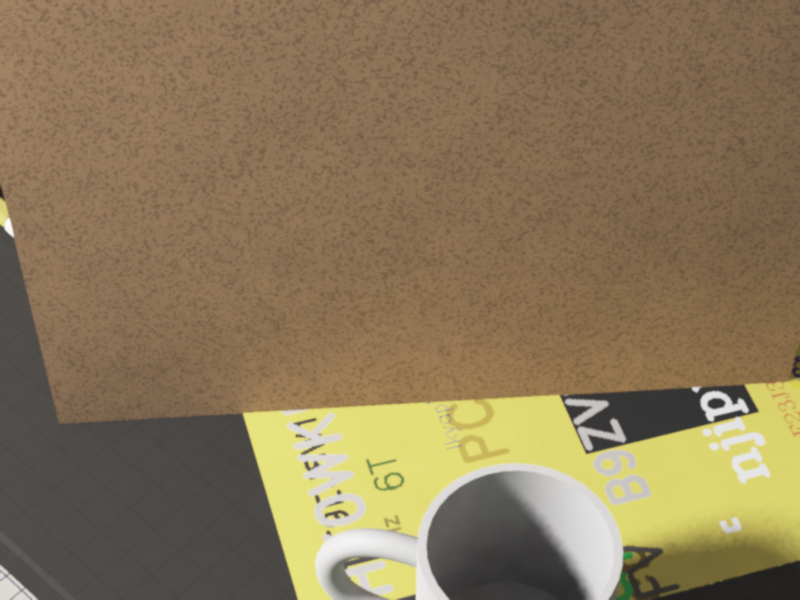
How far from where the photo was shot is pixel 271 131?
0.58 metres

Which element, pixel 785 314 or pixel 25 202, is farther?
pixel 785 314

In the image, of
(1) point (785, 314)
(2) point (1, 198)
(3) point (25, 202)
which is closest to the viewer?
(3) point (25, 202)

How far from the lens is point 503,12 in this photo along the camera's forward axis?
55.2 cm

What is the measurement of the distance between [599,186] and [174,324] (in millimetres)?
170

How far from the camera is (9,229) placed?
29.90 inches

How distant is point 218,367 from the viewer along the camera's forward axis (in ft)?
2.22

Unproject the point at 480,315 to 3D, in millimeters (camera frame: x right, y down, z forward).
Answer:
(31, 6, 665)

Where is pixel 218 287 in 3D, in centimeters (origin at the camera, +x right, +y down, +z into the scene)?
(-6.8, -0.5, 64.2)

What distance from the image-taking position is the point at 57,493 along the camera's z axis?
26.59 inches

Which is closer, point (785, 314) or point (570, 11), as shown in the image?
point (570, 11)

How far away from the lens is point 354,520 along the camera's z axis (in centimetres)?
66.7

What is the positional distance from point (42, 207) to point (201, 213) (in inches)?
2.19

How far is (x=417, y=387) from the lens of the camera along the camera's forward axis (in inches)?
27.43

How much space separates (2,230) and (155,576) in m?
0.20

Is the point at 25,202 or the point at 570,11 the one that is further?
the point at 25,202

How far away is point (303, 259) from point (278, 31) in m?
0.11

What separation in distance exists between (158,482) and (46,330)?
0.251 ft

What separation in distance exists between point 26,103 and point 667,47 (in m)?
0.21

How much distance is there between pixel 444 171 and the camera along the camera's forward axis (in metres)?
0.60

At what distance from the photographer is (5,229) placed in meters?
0.77

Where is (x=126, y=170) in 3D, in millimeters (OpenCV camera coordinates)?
(-94, -45, 593)

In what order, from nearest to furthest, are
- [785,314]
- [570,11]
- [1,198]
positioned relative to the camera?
[570,11] → [785,314] → [1,198]
